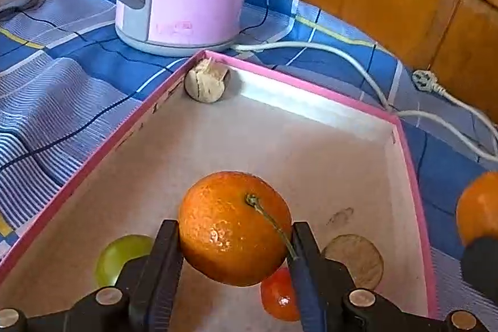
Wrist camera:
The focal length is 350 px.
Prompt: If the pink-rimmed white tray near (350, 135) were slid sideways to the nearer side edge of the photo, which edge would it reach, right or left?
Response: Right.

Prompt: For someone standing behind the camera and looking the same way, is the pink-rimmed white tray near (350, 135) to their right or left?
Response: Right.

